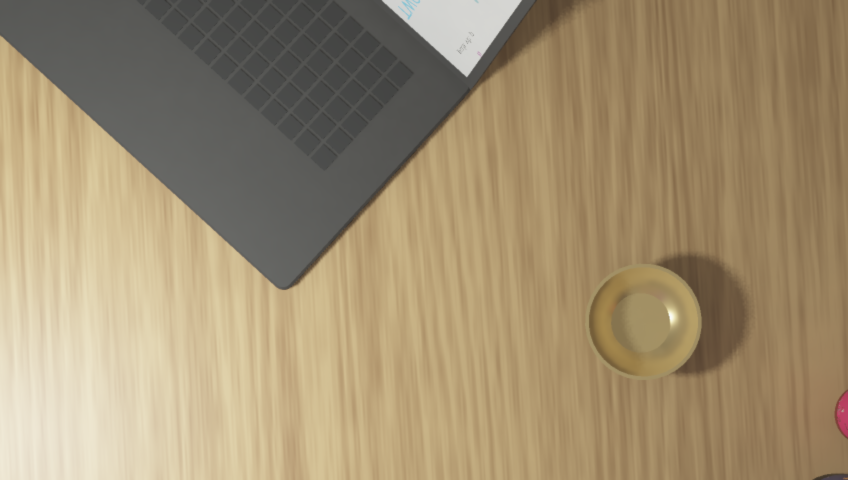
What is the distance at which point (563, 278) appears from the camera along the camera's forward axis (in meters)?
2.178

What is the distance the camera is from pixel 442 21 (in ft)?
7.023

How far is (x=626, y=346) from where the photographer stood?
217.0 cm

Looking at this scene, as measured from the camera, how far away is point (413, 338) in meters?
2.176

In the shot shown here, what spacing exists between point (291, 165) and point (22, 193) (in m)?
0.230

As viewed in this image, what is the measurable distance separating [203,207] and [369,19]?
0.695 ft

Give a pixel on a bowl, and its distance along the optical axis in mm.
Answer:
(643, 321), 2171 mm

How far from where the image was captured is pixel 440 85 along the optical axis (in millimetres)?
2178

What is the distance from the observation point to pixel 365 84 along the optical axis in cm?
217.7

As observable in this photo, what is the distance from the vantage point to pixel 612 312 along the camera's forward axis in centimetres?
217.2

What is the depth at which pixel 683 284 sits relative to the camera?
7.041ft

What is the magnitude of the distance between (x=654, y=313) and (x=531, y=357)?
0.110m

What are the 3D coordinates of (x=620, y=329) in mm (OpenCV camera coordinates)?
(165, 75, 2171)

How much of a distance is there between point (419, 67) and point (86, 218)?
0.309m

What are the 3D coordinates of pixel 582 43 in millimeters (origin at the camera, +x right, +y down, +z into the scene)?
(135, -167, 2191)
